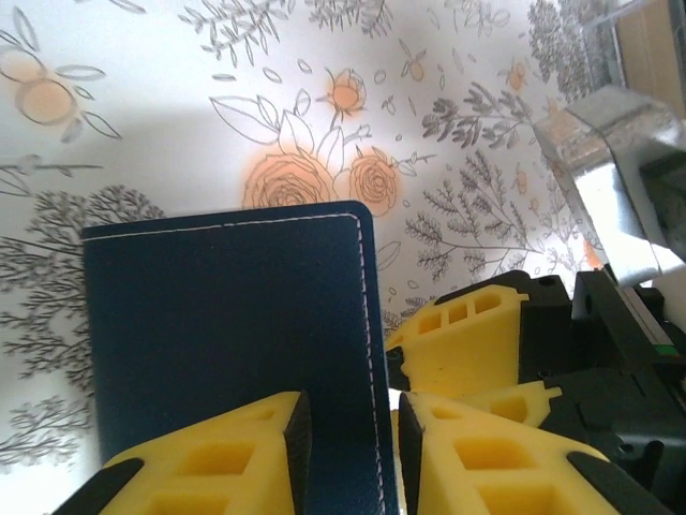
- sensor-to-spot at (382, 72) distance: 0.185 m
- sensor-to-spot at (515, 177) distance: 0.248 m
- sensor-to-spot at (154, 113) distance: 0.126 m
